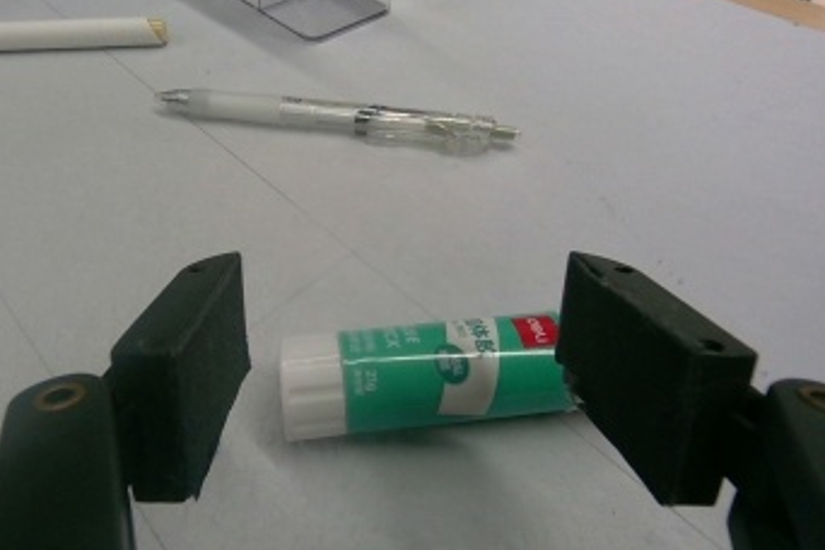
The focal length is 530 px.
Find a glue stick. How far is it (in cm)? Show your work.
Location: (425, 375)
Endpoints: (419, 325), (430, 426)
Apparent size = sqrt((430 - 419)^2 + (426 - 325)^2) = 102 px
Real size ≈ 2.4 cm
Distance from the camera = focal length * real size / apparent size = 530 * 2.4 / 102 = 12.5 cm
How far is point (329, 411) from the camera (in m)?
0.120
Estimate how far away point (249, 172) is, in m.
0.200
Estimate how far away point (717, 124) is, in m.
0.230
